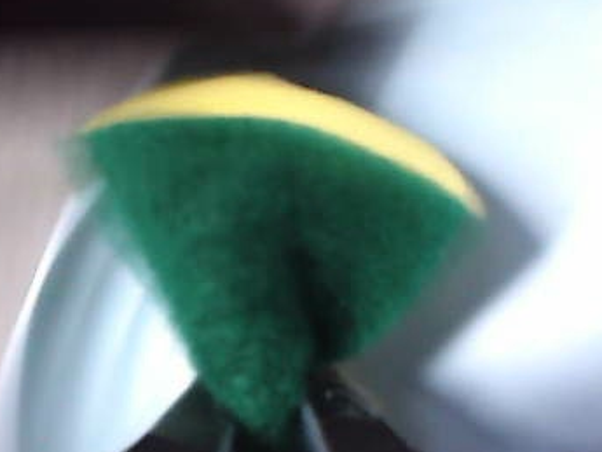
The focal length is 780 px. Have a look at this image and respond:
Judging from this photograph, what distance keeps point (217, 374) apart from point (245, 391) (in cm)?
1.0

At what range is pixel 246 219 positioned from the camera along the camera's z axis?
0.454 feet

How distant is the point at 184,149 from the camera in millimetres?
150

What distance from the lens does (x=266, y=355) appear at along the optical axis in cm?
12.4

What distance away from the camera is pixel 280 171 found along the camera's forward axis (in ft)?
0.488

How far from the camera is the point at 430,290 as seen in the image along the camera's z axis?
0.838ft

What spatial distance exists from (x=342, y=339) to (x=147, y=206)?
43 mm

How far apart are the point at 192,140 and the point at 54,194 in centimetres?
18.4

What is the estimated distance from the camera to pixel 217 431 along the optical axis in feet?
0.321

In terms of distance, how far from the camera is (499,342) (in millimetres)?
250

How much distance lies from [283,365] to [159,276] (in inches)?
1.25

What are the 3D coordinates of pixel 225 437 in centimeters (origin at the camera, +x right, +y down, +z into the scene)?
(-0.9, 2.6, 9.7)

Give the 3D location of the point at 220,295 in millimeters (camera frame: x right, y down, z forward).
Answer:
(-13, 11, 127)

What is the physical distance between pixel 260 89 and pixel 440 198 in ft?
0.188

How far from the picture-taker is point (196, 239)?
0.136m

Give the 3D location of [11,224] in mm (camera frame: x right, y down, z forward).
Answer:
(-119, -1, 318)

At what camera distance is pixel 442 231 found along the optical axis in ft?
0.676
